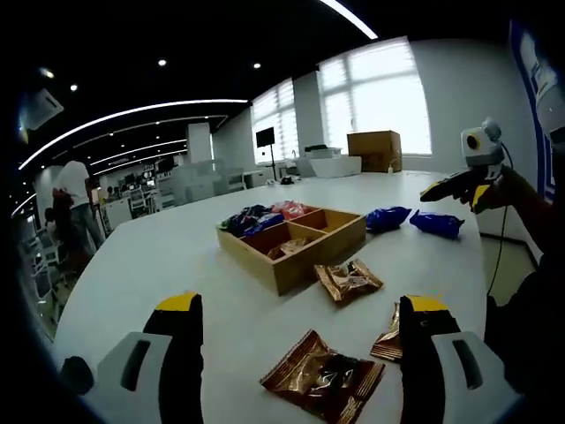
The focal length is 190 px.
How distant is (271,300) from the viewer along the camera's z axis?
7.95 inches

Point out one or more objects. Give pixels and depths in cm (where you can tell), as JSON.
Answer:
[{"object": "white table", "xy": [177, 256], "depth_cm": 32.1}, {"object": "brown packet", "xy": [288, 249]}, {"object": "wooden four-part box", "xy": [284, 276], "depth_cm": 21.0}, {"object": "cardboard box", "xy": [375, 150], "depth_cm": 156.9}]

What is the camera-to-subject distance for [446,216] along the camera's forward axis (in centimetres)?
27.8

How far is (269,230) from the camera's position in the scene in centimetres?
31.1

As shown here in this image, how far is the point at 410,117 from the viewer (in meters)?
1.85

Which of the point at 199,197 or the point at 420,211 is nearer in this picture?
the point at 420,211

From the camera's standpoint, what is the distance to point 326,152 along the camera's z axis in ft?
8.16

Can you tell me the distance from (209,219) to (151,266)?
0.31m

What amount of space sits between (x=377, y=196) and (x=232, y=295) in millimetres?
616

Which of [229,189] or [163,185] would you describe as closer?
[229,189]

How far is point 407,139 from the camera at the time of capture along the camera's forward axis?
6.557 ft

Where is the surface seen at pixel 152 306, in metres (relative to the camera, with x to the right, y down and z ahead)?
(-0.200, 0.131, 0.171)

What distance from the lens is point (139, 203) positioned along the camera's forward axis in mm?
3734

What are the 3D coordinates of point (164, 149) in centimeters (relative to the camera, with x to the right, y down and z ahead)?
(-468.0, -221.2, 505.7)

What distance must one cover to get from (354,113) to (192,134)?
15.943ft

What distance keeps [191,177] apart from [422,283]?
1.45 meters

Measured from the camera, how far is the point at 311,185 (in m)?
1.04
